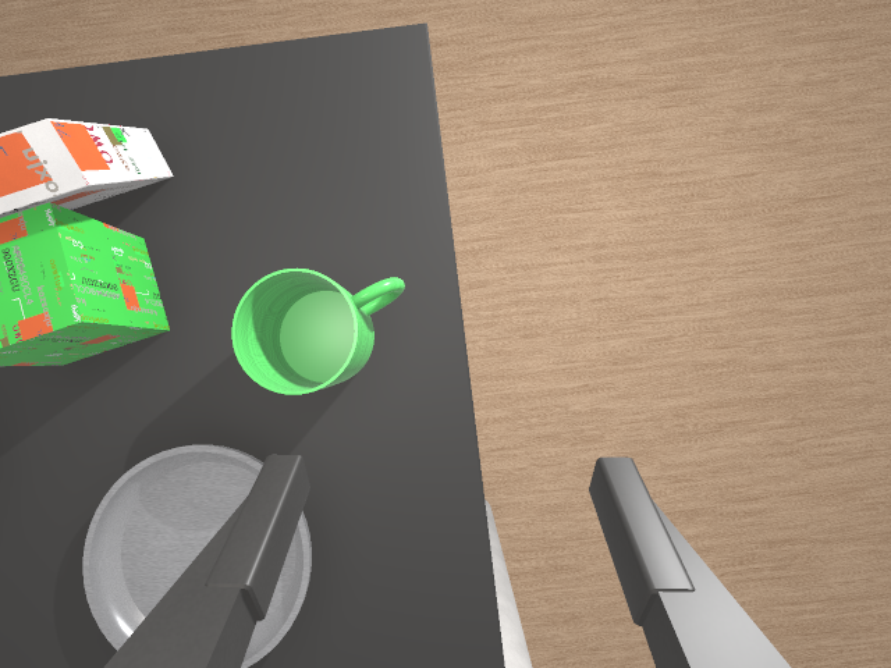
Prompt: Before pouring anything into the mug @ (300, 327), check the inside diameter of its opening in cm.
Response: 7.9

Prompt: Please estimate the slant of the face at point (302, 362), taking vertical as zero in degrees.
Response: 90

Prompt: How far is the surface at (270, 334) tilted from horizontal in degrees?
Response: 88

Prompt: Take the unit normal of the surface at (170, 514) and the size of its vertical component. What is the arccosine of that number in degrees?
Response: 0

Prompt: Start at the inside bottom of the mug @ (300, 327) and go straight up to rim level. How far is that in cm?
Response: 6.7

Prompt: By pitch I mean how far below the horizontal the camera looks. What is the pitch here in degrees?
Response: 86

